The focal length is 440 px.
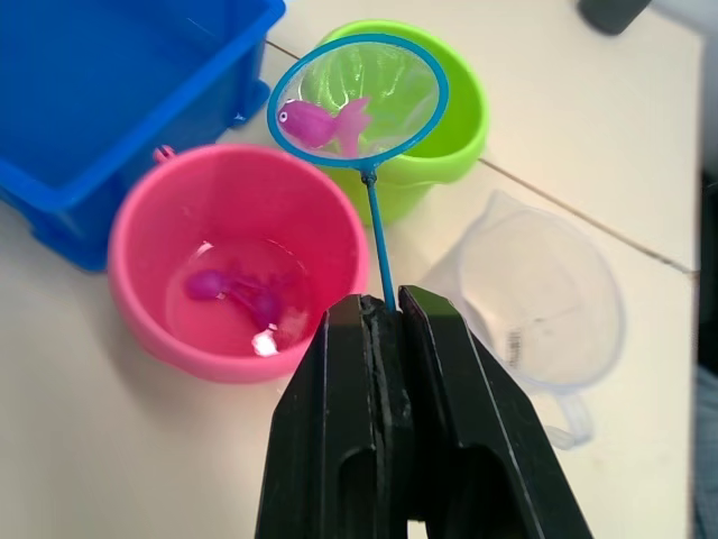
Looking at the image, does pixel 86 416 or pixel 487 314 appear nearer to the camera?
pixel 86 416

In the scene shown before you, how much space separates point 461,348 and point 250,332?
184 mm

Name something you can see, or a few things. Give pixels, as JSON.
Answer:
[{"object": "net", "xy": [358, 99]}]

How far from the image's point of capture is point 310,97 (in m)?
0.186

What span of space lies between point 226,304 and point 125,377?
5.9cm

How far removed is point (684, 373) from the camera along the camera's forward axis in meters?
0.308

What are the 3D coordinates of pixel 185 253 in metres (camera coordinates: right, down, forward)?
(-0.092, -0.007, 0.235)

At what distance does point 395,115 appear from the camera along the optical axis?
18.2 cm

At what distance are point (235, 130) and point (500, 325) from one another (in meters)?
0.218

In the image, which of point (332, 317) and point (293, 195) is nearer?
point (332, 317)

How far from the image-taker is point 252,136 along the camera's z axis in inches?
11.66

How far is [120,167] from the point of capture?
0.200m

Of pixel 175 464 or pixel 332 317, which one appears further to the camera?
pixel 175 464

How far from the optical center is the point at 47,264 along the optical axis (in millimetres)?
219

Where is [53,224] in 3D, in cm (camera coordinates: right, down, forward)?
(-14.1, -1.9, 20.2)

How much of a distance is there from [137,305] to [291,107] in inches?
4.08

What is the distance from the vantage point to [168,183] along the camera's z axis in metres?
0.198

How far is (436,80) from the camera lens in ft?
0.570
